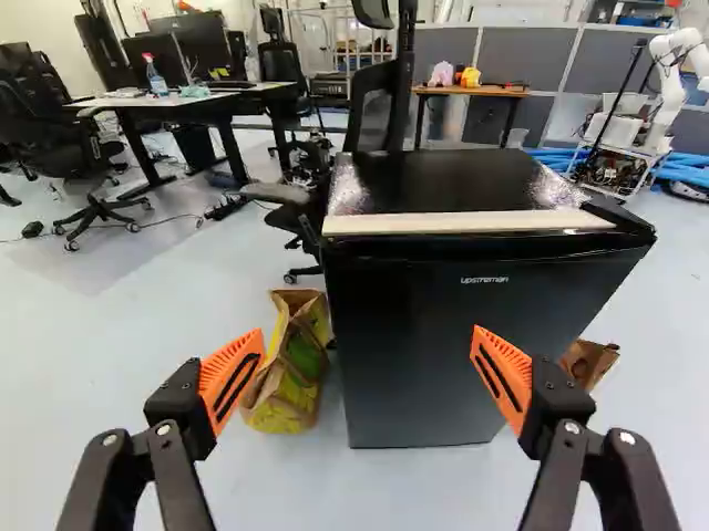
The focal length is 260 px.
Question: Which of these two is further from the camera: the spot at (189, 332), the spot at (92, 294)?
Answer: The spot at (92, 294).

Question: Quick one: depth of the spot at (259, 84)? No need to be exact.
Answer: Approx. 1.9 m.

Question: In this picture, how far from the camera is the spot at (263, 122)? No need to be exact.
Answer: Approx. 4.6 m.

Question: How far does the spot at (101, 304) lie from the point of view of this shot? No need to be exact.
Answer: Approx. 1.4 m.

